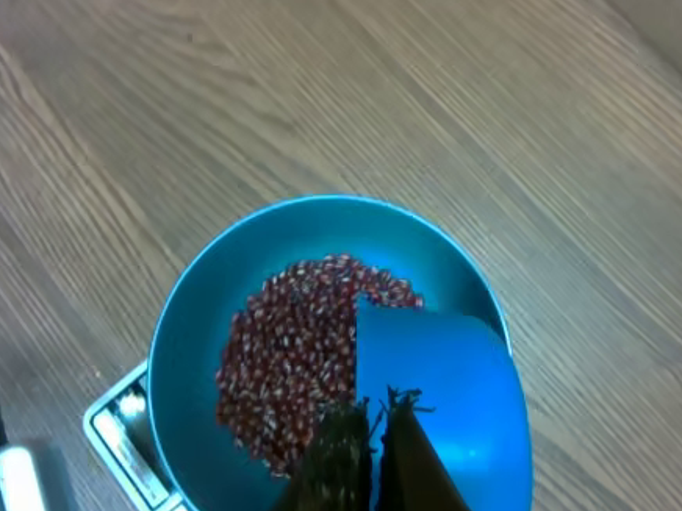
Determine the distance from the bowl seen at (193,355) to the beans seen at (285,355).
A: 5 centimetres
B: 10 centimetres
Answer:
A: 5 centimetres
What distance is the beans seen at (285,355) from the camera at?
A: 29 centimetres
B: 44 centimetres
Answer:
A: 29 centimetres
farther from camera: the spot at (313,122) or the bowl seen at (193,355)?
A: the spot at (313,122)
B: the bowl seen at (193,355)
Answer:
A: the spot at (313,122)
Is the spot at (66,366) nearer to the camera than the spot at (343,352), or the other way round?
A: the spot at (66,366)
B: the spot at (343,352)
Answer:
B: the spot at (343,352)
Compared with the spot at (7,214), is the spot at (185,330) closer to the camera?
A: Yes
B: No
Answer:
A: Yes
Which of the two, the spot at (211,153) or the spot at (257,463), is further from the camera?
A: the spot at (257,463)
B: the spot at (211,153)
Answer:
B: the spot at (211,153)
